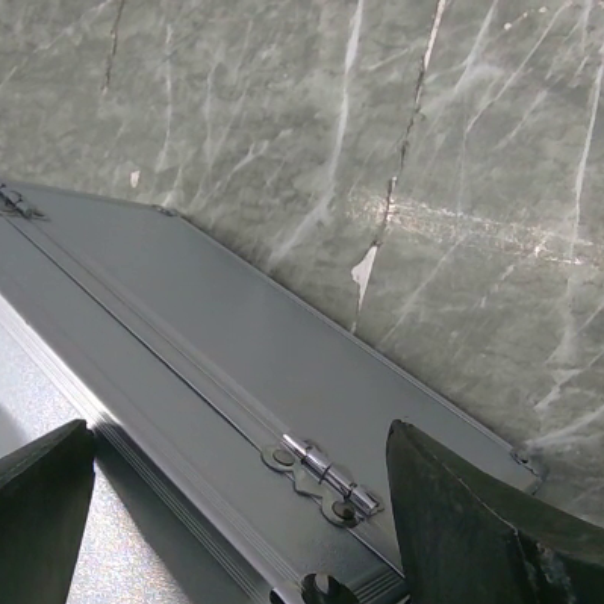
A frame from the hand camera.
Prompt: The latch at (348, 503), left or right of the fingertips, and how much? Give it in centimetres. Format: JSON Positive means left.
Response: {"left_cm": -2.7}

